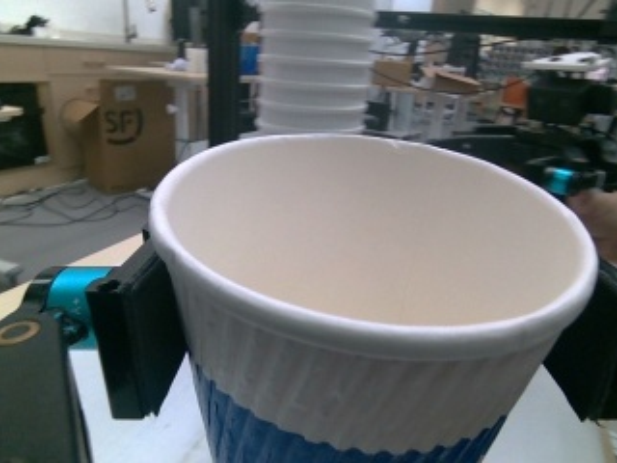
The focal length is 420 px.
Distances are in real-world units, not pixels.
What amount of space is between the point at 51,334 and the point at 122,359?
13 mm

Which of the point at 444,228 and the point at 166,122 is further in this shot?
the point at 166,122

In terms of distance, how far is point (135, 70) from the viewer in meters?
2.182

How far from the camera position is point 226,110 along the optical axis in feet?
4.522

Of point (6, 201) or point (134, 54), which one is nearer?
point (6, 201)

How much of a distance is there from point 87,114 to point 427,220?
267.8 centimetres

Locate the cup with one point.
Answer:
[369,319]

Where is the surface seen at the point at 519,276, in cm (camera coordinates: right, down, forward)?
(4.0, 0.9, 7.9)

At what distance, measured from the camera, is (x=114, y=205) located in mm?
2371

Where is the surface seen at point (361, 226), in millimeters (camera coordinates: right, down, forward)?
(13, -1, 102)

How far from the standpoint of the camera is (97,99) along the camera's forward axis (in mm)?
2537

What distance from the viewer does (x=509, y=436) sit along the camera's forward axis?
0.308 meters

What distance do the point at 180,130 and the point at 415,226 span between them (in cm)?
229.9

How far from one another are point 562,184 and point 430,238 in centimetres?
22.0

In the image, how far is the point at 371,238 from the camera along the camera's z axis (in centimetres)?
10.1

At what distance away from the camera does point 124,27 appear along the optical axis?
3267mm

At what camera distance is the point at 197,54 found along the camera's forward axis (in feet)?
7.313

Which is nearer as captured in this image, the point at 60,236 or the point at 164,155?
the point at 60,236
